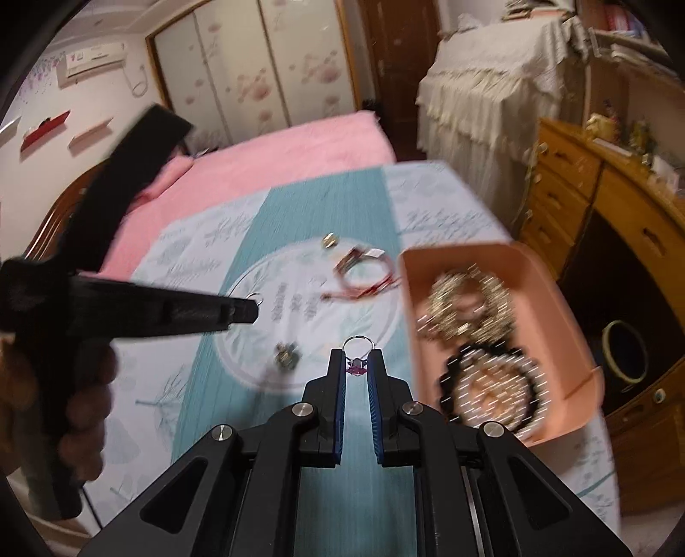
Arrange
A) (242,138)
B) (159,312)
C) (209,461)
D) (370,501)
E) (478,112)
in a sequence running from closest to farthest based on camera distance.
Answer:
(209,461)
(159,312)
(370,501)
(478,112)
(242,138)

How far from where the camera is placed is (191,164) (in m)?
1.668

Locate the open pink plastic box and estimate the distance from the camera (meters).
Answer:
(552, 296), 0.171 meters

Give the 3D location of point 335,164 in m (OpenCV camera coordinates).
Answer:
(-0.068, -0.474, 0.868)

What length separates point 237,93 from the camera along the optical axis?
1.909 meters

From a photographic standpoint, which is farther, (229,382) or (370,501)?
(229,382)

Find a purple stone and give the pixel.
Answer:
(358, 352)

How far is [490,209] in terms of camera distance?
1023 millimetres

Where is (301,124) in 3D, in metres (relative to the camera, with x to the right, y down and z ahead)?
(-0.546, -1.769, 2.271)

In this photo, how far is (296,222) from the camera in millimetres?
379

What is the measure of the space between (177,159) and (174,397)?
2174mm

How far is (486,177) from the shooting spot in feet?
3.134

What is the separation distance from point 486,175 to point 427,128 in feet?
3.918

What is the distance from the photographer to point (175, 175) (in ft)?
4.874

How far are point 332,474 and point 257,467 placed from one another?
129mm

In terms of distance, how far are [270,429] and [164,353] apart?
0.895 ft

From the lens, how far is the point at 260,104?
80.82 inches

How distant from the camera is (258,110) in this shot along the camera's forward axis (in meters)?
2.103

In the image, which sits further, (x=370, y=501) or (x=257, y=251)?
(x=257, y=251)
